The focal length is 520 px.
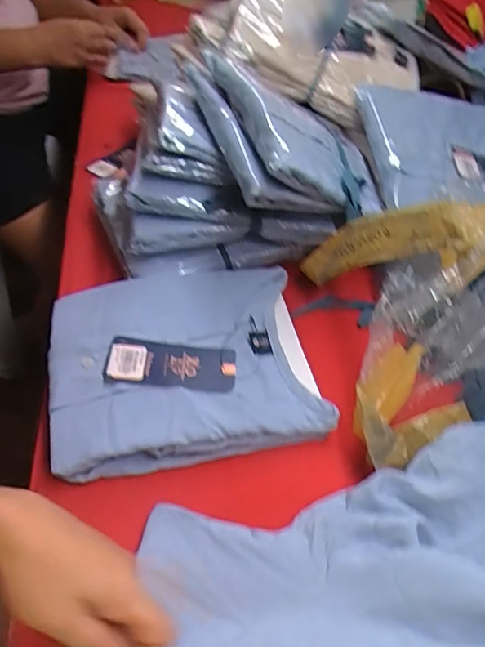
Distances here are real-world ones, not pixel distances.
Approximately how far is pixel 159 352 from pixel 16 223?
2.219 ft

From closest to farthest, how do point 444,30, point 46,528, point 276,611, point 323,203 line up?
point 46,528 → point 276,611 → point 323,203 → point 444,30

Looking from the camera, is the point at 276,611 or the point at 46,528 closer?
the point at 46,528

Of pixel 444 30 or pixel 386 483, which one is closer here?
pixel 386 483

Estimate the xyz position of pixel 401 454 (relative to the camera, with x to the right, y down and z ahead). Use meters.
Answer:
(0.141, 0.116, 0.460)

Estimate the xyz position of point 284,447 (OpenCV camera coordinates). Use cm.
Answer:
(3.9, 11.3, 47.6)

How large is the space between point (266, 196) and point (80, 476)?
30.1 cm

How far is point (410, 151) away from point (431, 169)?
3.2 cm

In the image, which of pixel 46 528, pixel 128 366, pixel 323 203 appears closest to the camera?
pixel 46 528

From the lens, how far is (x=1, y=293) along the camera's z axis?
4.306ft

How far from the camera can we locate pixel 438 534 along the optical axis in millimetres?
412

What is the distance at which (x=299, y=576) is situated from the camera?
384mm

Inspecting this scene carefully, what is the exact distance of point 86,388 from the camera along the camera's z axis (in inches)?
18.58

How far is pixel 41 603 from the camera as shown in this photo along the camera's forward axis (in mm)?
279

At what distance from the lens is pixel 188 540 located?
406mm

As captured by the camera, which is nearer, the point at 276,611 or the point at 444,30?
the point at 276,611

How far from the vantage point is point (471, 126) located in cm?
70.0

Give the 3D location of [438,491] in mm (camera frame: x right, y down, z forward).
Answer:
(159, 136, 421)

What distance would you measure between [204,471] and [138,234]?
0.849 feet

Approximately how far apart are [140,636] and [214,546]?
0.117 meters

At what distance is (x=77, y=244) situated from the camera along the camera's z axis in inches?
28.06

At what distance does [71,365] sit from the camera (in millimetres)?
494

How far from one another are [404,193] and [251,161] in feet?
0.605
